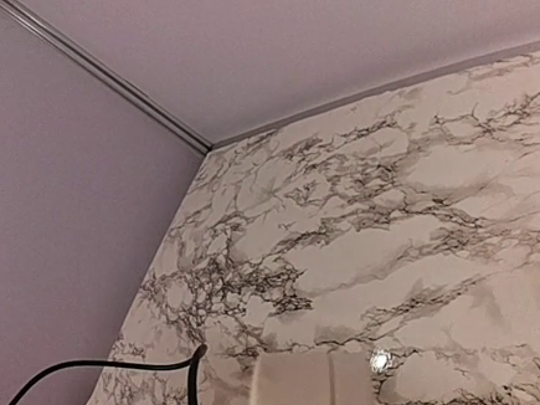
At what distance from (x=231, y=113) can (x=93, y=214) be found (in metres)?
0.38

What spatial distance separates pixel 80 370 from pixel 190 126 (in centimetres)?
63.5

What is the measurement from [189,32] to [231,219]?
1.109ft

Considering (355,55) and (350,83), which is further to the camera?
(350,83)

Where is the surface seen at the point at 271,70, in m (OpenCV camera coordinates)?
(0.001, -0.228, 0.716)

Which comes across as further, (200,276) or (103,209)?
(103,209)

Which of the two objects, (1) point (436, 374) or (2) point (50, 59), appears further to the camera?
(2) point (50, 59)

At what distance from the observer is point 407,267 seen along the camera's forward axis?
39.1 cm

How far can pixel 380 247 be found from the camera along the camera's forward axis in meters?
0.43

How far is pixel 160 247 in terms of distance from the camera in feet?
3.00

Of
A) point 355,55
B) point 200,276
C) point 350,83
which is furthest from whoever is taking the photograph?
point 200,276

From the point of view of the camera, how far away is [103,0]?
2.352 feet

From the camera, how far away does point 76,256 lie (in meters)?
0.88

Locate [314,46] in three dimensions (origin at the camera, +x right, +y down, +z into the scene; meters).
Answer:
(0.066, -0.236, 0.619)

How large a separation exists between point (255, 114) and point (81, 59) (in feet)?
1.47

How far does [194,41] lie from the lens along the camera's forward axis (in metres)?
0.73

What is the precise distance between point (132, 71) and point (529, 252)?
87.5 cm

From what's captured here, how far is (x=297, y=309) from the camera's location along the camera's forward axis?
479 mm

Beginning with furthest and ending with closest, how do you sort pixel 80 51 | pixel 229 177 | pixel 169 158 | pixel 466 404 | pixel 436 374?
pixel 169 158 > pixel 80 51 > pixel 229 177 > pixel 436 374 > pixel 466 404

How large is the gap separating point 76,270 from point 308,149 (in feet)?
1.91

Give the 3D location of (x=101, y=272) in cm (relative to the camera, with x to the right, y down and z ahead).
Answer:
(-38.2, 15.6, 90.7)

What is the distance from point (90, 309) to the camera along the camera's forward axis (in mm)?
881

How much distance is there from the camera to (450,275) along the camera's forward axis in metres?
0.35
